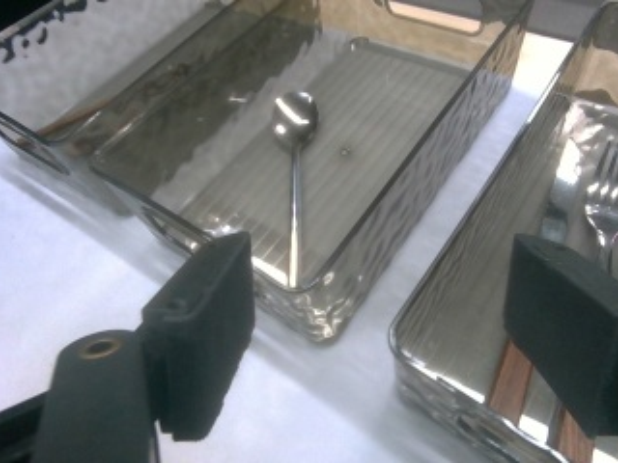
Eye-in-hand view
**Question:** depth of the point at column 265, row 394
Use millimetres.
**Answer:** roughly 227 mm

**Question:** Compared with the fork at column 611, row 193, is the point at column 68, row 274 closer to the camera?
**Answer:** no

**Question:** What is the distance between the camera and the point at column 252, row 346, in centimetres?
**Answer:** roughly 24.3 cm

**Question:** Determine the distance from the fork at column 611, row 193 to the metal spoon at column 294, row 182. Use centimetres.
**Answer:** roughly 20.8 cm

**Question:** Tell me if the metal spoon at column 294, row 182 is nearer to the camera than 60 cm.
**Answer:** yes

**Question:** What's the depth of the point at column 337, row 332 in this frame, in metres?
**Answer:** roughly 0.227 m

